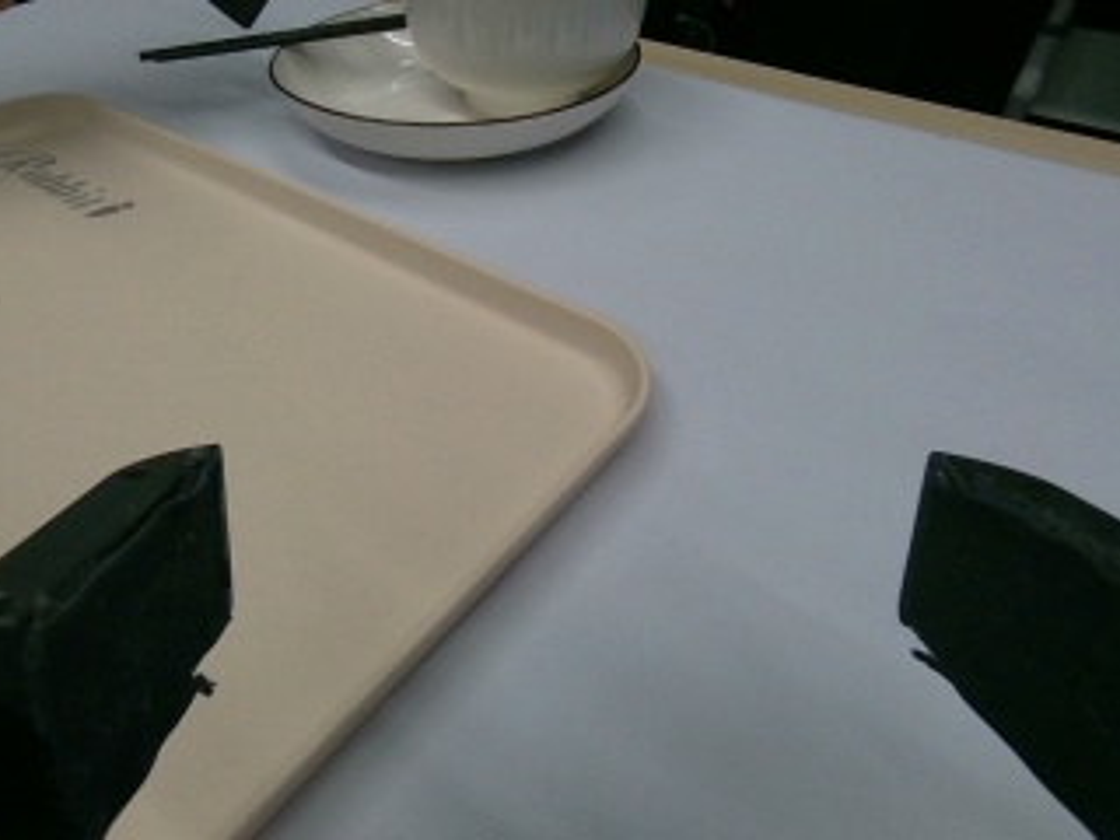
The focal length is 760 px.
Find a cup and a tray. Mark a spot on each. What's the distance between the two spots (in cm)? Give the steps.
Cup: at (523, 54), depth ≈ 32.4 cm
Tray: at (54, 299), depth ≈ 28.3 cm
Offset in the image plane ≈ 20.9 cm
Depth offset = 32.4 - 28.3 = 4.1 cm
Total distance = √(offset in the image plane² + depth offset²) = √(20.9² + 4.1²) = 21.3 cm
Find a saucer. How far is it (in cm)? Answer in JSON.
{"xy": [358, 82], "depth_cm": 39.9}
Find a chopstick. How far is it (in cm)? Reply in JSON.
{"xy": [292, 36], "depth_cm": 38.8}
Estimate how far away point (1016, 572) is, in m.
0.08
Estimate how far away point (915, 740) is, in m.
0.16
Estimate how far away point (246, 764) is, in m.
0.16
